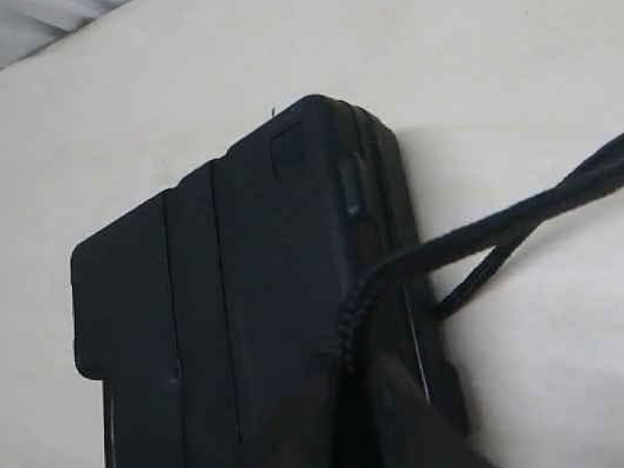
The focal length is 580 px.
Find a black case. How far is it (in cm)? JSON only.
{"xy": [208, 294], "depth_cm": 26.0}
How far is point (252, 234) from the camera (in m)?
0.25
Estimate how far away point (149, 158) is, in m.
0.43
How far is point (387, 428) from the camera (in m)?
0.09
